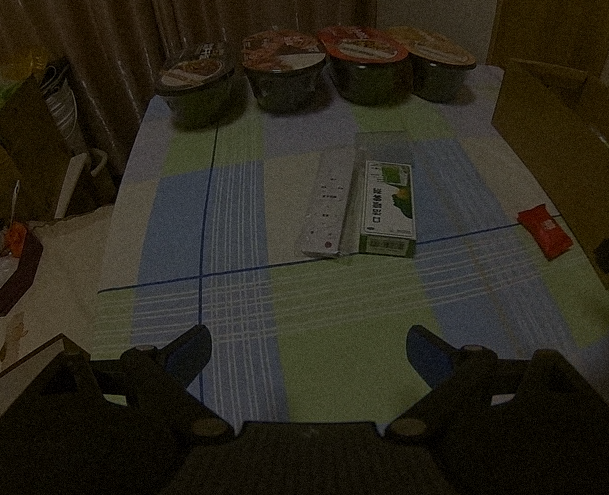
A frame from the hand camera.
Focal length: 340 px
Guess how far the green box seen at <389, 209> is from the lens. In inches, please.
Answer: 13.2
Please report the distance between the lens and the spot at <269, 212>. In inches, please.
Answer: 14.9
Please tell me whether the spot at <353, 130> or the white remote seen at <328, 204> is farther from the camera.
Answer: spot at <353, 130>
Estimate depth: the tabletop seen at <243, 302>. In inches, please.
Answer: 12.3
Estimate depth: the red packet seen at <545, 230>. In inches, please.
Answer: 12.7
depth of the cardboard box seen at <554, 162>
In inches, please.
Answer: 13.7
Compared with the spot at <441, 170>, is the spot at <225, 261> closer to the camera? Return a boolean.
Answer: True
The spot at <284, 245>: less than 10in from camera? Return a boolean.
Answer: False
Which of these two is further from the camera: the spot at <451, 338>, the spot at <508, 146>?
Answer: spot at <508, 146>
